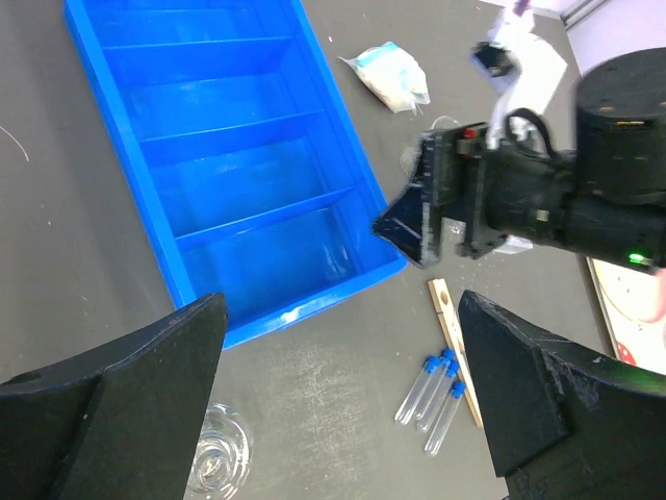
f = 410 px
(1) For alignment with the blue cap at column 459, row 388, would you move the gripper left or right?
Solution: Right
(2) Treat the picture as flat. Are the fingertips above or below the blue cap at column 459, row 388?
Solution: Above
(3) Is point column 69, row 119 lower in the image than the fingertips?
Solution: No
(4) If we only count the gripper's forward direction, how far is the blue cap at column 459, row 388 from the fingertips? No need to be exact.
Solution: 10 centimetres
